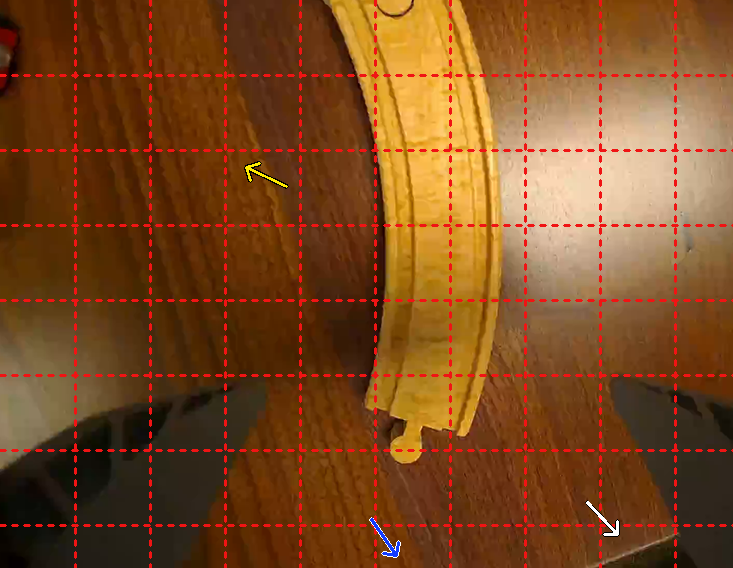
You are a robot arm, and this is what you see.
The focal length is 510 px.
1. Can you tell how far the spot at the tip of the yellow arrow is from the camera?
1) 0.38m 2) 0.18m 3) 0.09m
2
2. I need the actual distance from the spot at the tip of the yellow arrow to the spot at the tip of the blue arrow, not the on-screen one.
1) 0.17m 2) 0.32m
1
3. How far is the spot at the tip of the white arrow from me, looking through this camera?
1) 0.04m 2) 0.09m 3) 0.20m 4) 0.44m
3
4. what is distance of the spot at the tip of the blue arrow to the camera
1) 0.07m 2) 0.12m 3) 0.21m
3
